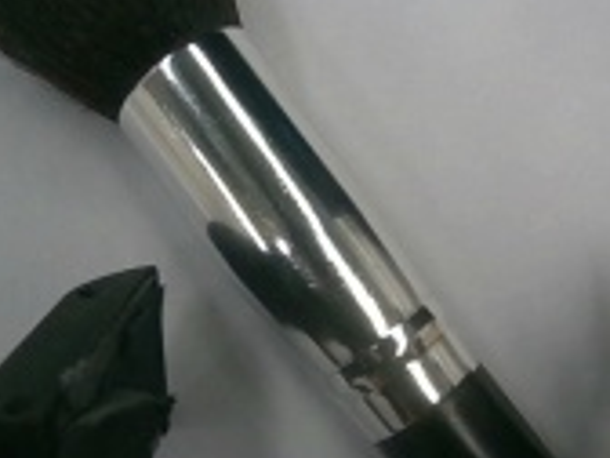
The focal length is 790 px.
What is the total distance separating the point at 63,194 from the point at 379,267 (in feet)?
0.158

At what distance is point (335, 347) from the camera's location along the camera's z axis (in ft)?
0.301

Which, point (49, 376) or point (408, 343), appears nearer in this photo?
point (49, 376)

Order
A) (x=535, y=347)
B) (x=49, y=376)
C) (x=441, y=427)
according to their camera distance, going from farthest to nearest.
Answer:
(x=535, y=347)
(x=441, y=427)
(x=49, y=376)

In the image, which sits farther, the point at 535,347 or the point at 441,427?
the point at 535,347

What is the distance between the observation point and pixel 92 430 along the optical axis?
6.9 cm

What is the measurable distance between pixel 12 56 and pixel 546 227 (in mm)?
75

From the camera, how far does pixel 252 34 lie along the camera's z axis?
11.8 centimetres

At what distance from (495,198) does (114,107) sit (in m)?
0.054

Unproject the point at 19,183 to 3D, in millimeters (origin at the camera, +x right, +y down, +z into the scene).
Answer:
(-40, -6, 113)

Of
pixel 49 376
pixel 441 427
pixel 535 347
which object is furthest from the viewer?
pixel 535 347

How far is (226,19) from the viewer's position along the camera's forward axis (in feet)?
0.316

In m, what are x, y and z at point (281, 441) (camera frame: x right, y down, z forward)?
(-0.003, 0.029, 0.107)

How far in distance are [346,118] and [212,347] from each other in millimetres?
38

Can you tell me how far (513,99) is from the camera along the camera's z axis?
11.8cm

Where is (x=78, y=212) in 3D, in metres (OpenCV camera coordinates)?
(-0.032, -0.002, 0.112)

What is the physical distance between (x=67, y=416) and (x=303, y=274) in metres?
0.034

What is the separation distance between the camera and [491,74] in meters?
0.118

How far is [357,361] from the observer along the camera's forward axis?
0.299 feet

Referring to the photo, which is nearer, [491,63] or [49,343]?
[49,343]

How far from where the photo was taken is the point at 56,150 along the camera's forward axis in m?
0.114

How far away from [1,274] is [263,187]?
0.042m

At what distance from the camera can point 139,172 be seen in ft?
0.373
